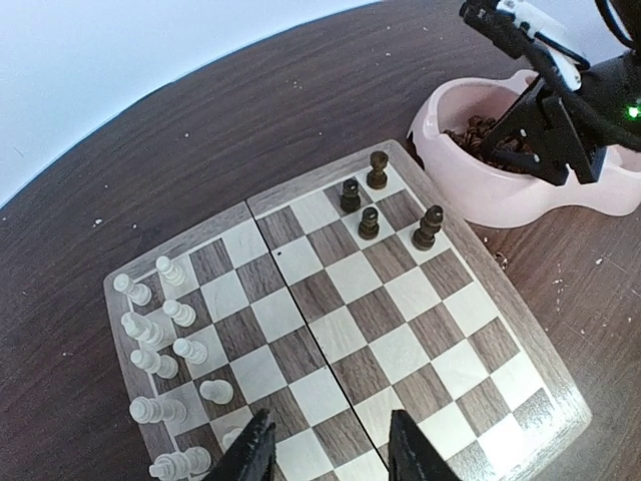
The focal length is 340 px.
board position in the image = x=346, y=332
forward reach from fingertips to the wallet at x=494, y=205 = no wallet visible
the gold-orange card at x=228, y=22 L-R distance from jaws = can't see any gold-orange card
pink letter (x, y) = no pink letter in view
